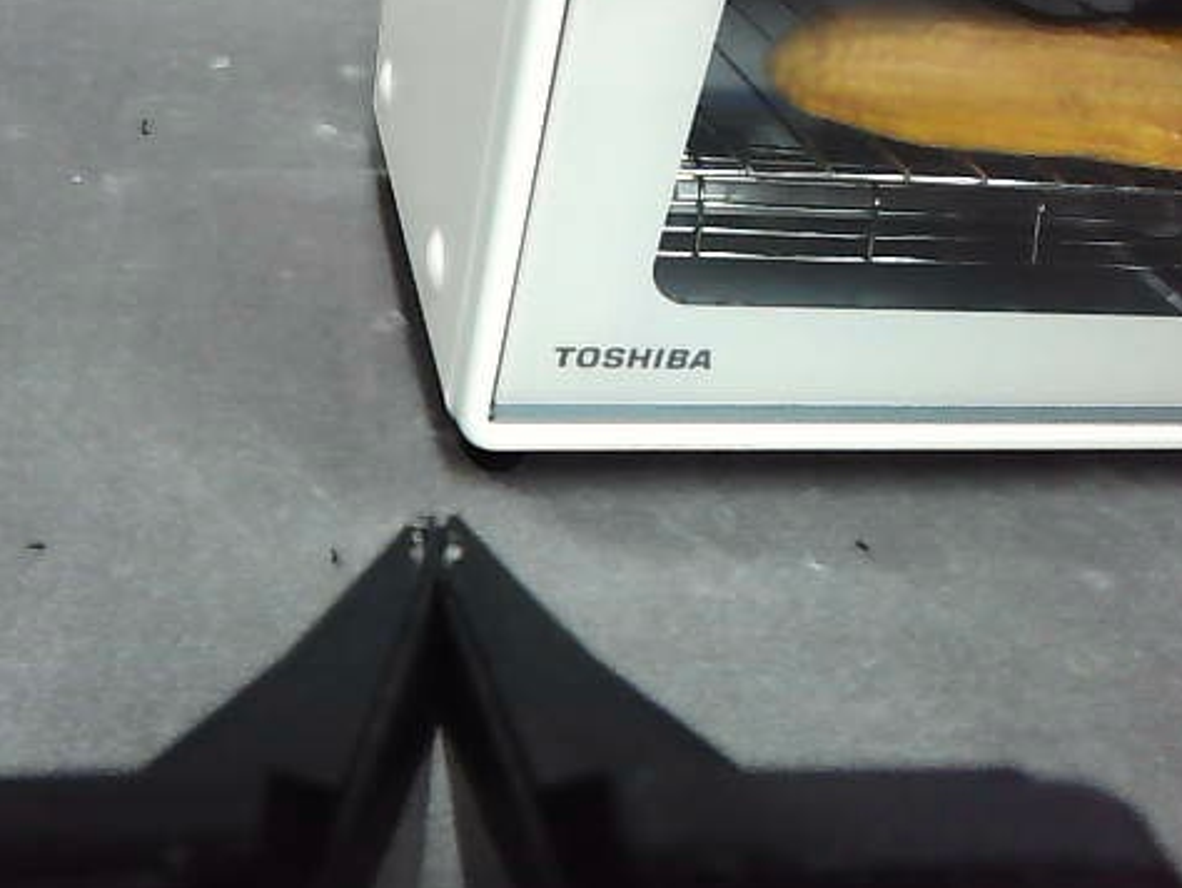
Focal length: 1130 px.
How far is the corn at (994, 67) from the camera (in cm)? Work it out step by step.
Physical span ≈ 3.0 cm
Edge pixels: (988, 151), (998, 22)
Span in pixels = √((998 - 988)² + (151 - 22)²) = 129 px
Depth = focal length · physical span / span in pixels = 1130 · 3.0 / 129 = 26.3 cm
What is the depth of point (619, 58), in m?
0.232
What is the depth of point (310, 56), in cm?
55.8
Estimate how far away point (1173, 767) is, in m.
0.260
